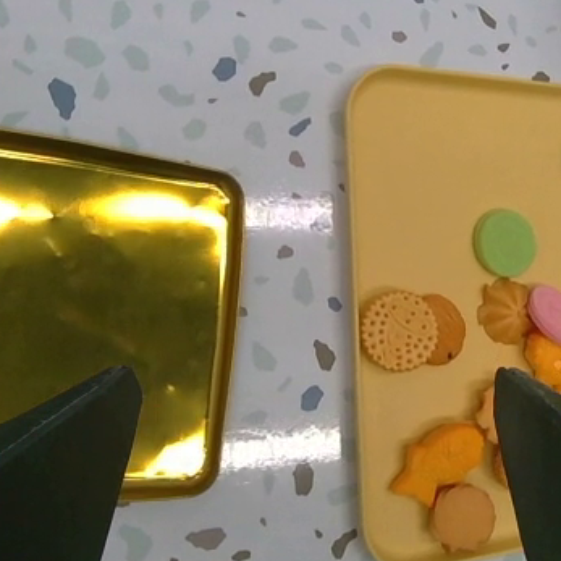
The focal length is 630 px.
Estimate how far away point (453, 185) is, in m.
0.409
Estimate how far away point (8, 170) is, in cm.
31.3
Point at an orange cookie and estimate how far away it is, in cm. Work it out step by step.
Location: (447, 316)
Edges: (443, 297), (447, 363)
Span in pixels = √((447 − 443)² + (363 − 297)²) = 66 px
Actual span ≈ 4.1 cm
Depth = focal length × actual span / span in pixels = 630 × 4.1 / 66 = 39.1 cm
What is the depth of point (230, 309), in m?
0.349
